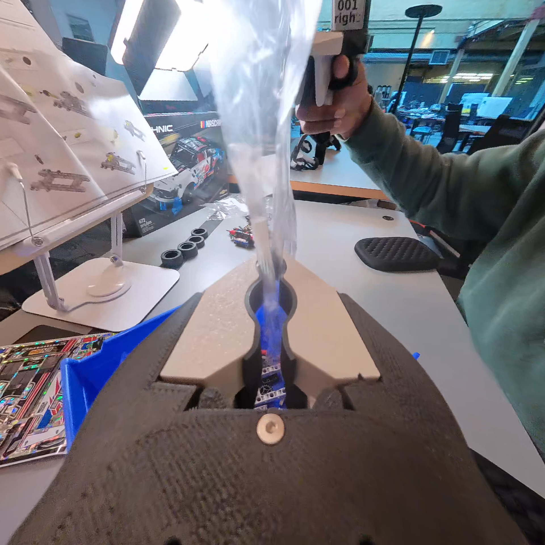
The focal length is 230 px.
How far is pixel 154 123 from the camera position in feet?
1.780

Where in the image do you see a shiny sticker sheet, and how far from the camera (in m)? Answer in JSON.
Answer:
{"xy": [29, 398], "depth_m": 0.282}

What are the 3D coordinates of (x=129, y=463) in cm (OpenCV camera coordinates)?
(-2.8, 3.7, 4.5)

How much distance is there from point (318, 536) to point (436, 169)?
480 mm

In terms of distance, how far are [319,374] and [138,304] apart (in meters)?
0.427

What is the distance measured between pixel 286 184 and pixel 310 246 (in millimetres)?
498

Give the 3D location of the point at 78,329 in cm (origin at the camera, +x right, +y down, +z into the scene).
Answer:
(-31.1, 9.2, 36.7)

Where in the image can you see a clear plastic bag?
(259,123)

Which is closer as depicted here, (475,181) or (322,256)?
(475,181)

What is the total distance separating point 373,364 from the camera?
6.8cm

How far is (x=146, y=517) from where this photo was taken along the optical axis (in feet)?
0.127

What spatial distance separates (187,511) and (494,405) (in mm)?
414

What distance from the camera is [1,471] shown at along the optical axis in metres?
0.228

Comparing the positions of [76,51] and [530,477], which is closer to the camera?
[530,477]

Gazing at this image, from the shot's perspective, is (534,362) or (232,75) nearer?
(232,75)

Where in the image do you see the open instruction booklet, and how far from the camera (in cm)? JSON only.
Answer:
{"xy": [67, 132], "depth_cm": 32.0}

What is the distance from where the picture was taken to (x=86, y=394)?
8.68 inches

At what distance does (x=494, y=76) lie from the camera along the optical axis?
15.651 ft

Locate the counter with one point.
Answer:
(368,309)

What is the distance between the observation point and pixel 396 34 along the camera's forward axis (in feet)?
15.729

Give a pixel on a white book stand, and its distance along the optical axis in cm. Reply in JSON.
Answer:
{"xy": [103, 292], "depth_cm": 41.8}

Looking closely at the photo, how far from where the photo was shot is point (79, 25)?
12.822 ft

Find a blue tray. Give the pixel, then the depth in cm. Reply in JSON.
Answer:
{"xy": [88, 380], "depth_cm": 23.5}
